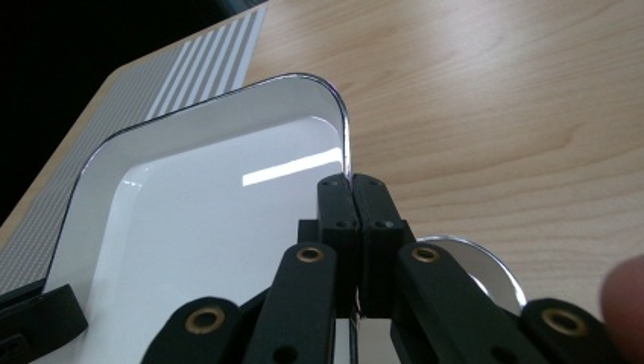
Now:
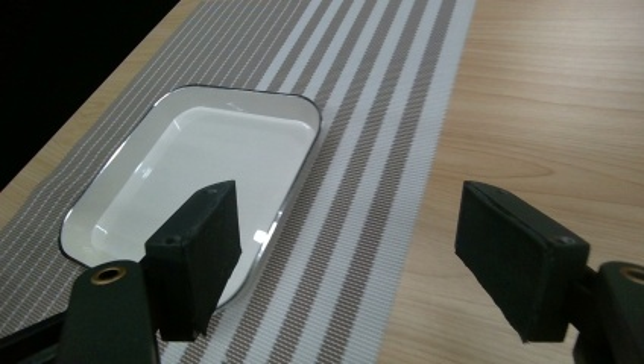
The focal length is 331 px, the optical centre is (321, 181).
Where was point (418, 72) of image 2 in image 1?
[238, 52]
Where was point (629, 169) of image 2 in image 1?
[321, 48]
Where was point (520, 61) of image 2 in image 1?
[283, 27]
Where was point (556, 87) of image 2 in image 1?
[297, 31]
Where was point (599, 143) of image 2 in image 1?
[311, 44]
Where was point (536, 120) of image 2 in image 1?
[288, 47]
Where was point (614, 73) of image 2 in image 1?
[320, 15]
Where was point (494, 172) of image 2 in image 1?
[269, 75]
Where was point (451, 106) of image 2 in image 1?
[252, 59]
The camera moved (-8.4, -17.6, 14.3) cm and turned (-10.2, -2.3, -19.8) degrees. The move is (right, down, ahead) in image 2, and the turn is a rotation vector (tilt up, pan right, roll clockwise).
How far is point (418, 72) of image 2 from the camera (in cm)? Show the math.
Same point in image 1: (238, 52)
Lens distortion: small
With the camera's turn undone = (238, 52) rotated by (10.2, 2.3, 19.8) degrees = (308, -41)
Disparity in y = -41 - 72 = -113 px
Pixels from centre = -41 - 181 = -222 px
Depth = (focal length * move down - pixels from centre * move ahead) / disparity = (331 * (-17.6) - (-222) * 14.3) / (-113) = (-5825.6 - (-3174.6)) / (-113) = -2651 / (-113) = 23.5 cm
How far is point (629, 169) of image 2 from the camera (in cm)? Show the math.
Same point in image 1: (321, 48)
Lens distortion: small
With the camera's turn undone = (321, 48) rotated by (10.2, 2.3, 19.8) degrees = (395, -15)
Disparity in x = 395 - 629 = -234 px
Pixels from centre = 395 - 321 = 74 px
Depth = (focal length * move right - pixels from centre * move ahead) / disparity = (331 * (-8.4) - 74 * 14.3) / (-234) = (-2780.4 - 1058.2) / (-234) = -3838.6 / (-234) = 16.4 cm
